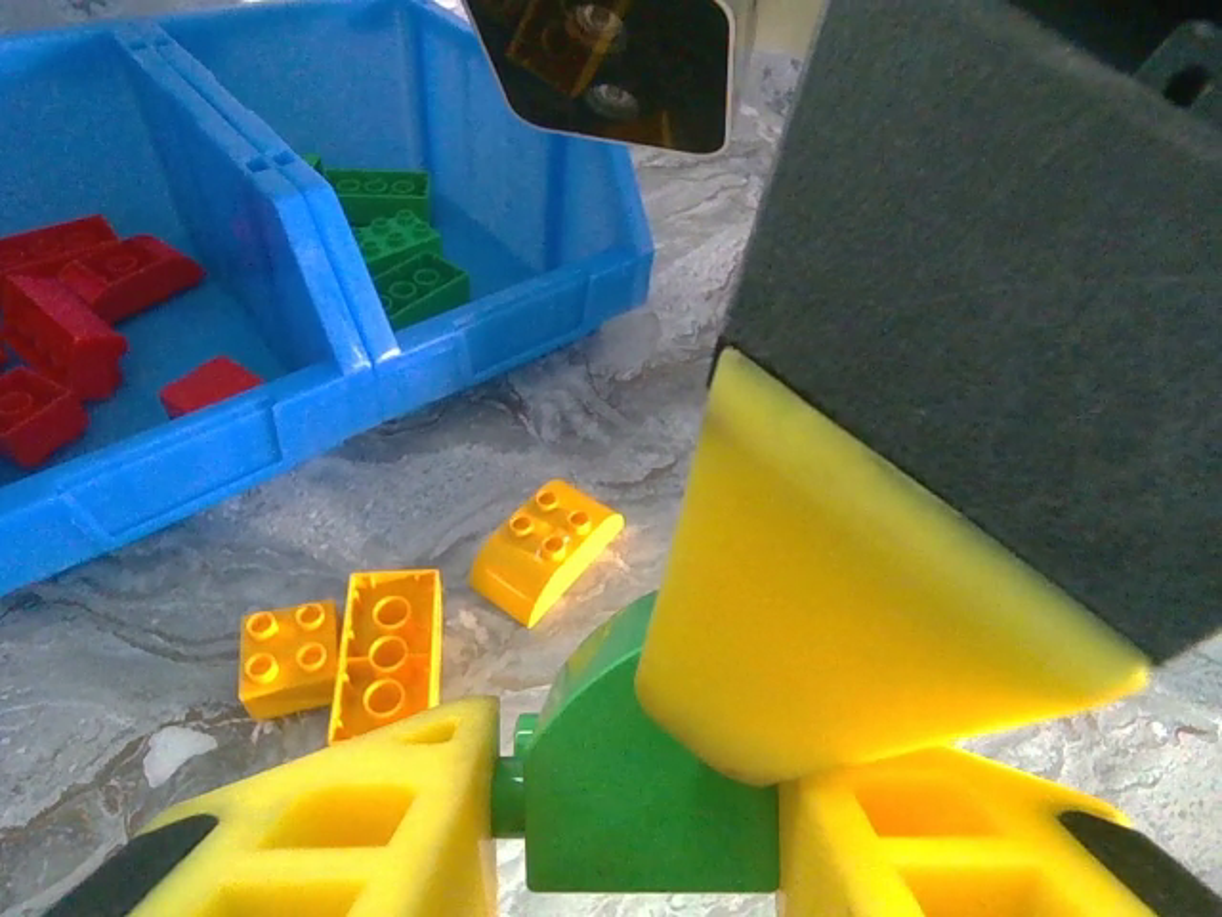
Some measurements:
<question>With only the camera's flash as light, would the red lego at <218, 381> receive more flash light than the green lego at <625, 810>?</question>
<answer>no</answer>
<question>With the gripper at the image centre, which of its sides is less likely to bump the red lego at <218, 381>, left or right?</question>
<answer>right</answer>
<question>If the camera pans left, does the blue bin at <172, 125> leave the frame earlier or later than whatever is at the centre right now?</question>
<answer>later</answer>
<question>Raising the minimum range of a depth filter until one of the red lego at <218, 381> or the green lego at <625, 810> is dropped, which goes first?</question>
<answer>the green lego</answer>
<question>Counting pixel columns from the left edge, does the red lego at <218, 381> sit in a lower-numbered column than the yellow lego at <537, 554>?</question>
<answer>yes</answer>
